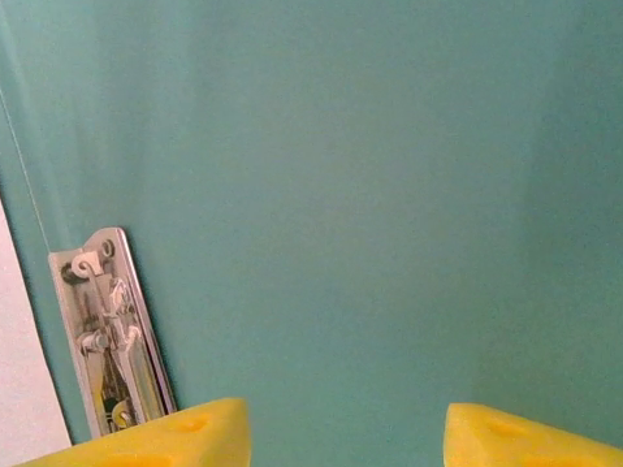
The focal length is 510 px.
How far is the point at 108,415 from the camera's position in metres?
0.171

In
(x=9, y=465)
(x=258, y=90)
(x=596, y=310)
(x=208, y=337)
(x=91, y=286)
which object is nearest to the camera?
(x=596, y=310)

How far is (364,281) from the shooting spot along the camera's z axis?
0.365 ft

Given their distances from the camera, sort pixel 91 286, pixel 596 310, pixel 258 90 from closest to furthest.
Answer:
pixel 596 310 → pixel 258 90 → pixel 91 286

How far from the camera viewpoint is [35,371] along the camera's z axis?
0.700ft

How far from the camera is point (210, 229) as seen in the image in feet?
0.455

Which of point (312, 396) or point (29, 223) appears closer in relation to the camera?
point (312, 396)

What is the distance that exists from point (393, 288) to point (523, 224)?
0.100 ft

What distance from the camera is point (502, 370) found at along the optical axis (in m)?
0.095

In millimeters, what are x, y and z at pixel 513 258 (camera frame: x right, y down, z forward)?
(37, 4, 91)

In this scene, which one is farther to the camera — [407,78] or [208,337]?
[208,337]

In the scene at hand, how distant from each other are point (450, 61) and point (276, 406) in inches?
3.67

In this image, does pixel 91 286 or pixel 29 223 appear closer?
pixel 91 286

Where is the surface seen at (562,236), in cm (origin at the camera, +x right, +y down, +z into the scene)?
(4.3, 0.0, 8.5)

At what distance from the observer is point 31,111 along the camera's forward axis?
18.7cm

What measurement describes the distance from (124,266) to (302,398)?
7.0cm

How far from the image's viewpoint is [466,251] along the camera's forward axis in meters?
0.096

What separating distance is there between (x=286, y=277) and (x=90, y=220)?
0.084 meters

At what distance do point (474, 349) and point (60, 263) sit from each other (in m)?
0.142

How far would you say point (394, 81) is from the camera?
0.100m

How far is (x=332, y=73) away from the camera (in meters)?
0.109

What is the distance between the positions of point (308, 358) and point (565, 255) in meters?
0.064

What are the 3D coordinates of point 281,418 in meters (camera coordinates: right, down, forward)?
(-0.008, 0.048, 0.133)
